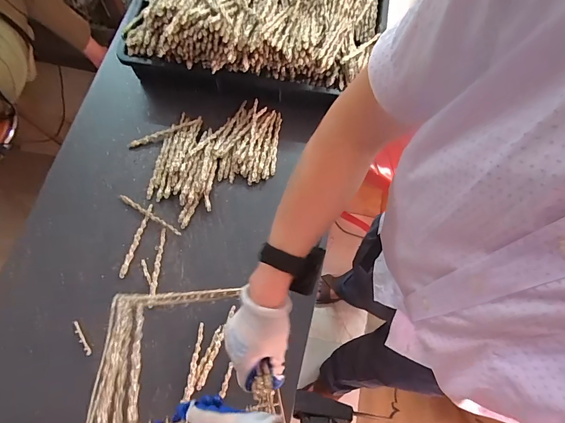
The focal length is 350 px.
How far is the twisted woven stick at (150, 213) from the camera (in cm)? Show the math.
Edges: (119, 195), (181, 232)
True span ≈ 14.8 cm
Span in pixels = sqrt((181 - 119)^2 + (232 - 195)^2) = 72 px
Distance from the camera = focal length * true span / span in pixels = 350 * 14.8 / 72 = 71.9 cm
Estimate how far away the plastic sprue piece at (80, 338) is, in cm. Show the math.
Edges: (73, 321), (90, 355)
True span ≈ 7.1 cm
Span in pixels = sqrt((90 - 73)^2 + (355 - 321)^2) = 38 px
Distance from the camera = focal length * true span / span in pixels = 350 * 7.1 / 38 = 65.4 cm
